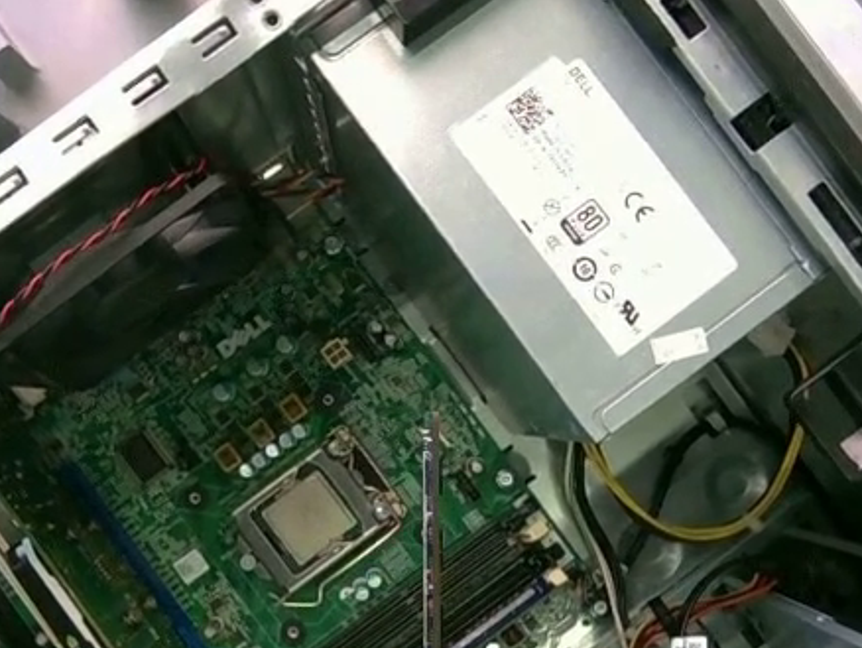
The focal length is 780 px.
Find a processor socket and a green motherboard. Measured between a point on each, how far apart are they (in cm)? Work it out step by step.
Processor socket: pixel (333, 507), depth ≈ 34.9 cm
Green motherboard: pixel (215, 503), depth ≈ 35.3 cm
Offset across the image ≈ 5.4 cm
Depth offset = 35.3 - 34.9 = 0.4 cm
Straight-line distance = √(offset across the image² + depth offset²) = √(5.4² + 0.4²) = 5.4 cm
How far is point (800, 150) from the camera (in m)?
0.206
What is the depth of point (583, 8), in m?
0.217
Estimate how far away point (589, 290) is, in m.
0.215
